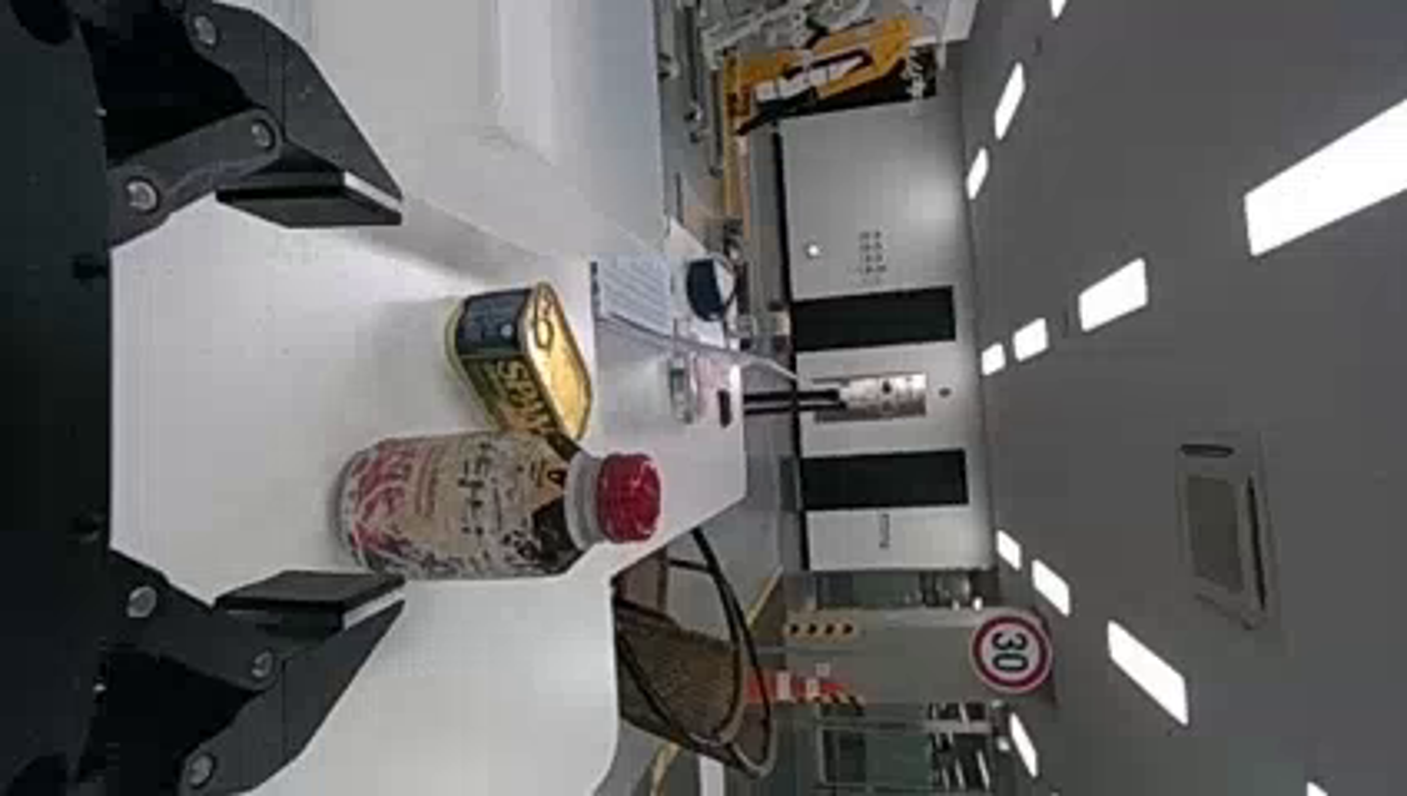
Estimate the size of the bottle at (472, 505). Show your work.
Real span ≈ 13.4 cm
Endpoints: (340, 505), (658, 505)
Span in the image = 658 − 340 = 318 px
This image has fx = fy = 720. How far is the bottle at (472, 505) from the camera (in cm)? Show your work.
Distance = focal length × real span ÷ span in the image = 720 × 13.4 ÷ 318 = 30.3 cm
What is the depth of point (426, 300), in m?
0.39
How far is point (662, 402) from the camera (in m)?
1.22
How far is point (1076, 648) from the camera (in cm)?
534.5
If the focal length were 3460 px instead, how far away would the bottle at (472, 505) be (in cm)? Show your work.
Distance = focal length × real span ÷ span in the image = 3460 × 13.4 ÷ 318 = 145.8 cm
